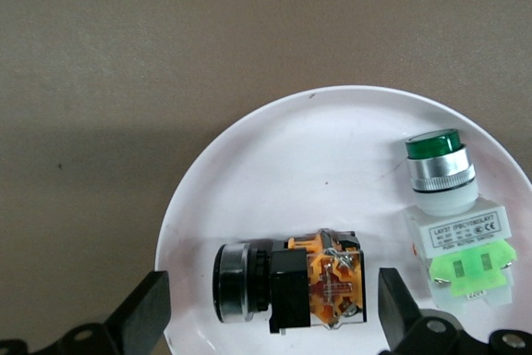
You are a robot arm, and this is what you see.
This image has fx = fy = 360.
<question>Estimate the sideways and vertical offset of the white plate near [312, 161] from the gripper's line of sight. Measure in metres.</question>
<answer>0.02 to the right and 0.05 up</answer>
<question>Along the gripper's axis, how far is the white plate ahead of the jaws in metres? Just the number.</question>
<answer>0.02</answer>
